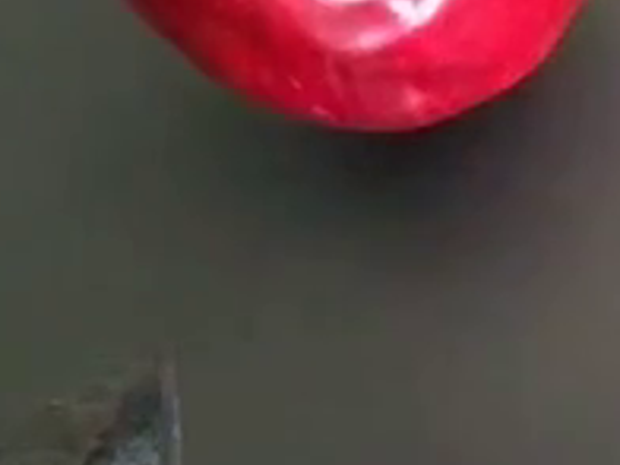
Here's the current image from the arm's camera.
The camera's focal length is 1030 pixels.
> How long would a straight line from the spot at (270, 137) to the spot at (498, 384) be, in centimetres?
The vector from the spot at (270, 137) to the spot at (498, 384) has a length of 6.8cm.
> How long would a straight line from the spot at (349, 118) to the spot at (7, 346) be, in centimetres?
The vector from the spot at (349, 118) to the spot at (7, 346) has a length of 9.6cm.
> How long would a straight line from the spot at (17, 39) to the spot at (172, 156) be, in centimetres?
The vector from the spot at (17, 39) to the spot at (172, 156) has a length of 5.0cm.
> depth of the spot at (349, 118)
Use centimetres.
The camera is separated from the spot at (349, 118) by 15.7cm.
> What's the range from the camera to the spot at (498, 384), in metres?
The camera sees the spot at (498, 384) at a depth of 0.179m.
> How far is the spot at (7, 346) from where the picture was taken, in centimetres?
The spot at (7, 346) has a depth from the camera of 21.8cm.
